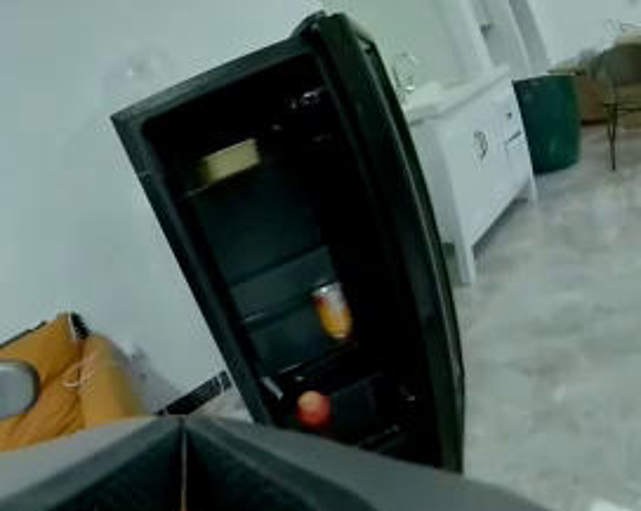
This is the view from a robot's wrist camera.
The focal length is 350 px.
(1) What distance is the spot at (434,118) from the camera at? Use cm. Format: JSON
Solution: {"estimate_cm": 143.8}
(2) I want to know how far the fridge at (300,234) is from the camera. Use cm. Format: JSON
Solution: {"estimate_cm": 92.5}
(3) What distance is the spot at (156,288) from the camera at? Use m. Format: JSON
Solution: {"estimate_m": 1.202}
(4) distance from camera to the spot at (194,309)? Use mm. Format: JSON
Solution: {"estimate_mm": 1312}
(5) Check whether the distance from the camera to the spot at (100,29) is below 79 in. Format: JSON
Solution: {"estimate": true}
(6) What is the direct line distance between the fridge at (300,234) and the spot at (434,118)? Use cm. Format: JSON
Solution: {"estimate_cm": 87.6}
